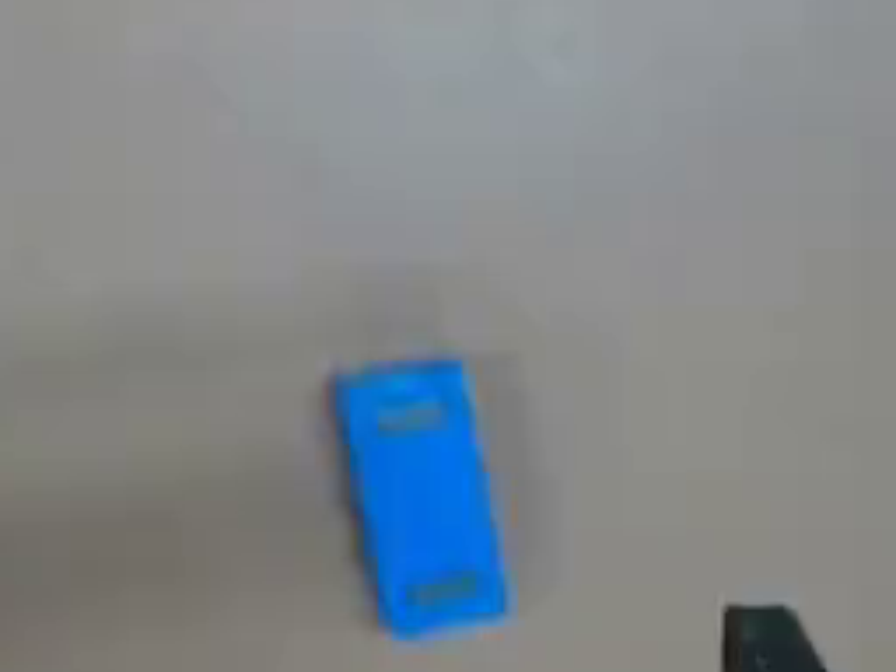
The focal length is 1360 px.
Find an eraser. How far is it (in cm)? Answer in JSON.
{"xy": [414, 498], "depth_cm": 55.6}
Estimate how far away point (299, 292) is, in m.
0.58
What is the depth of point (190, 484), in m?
0.58
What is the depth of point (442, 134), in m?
0.59
